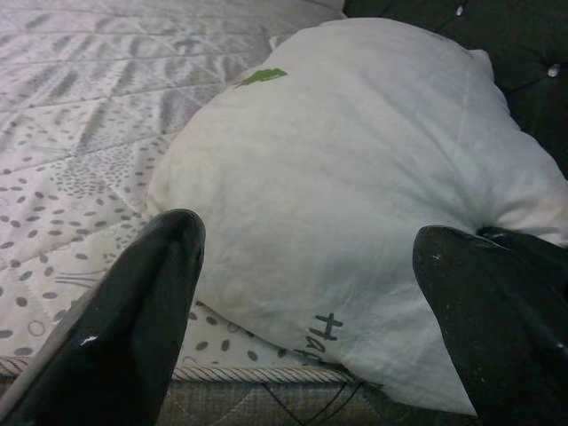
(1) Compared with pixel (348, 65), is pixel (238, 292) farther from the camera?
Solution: no
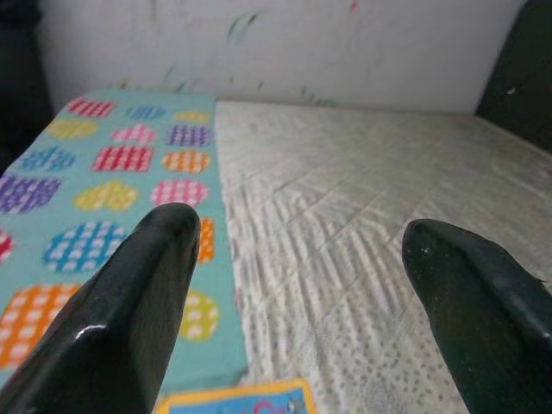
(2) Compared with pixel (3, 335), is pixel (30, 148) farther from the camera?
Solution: yes
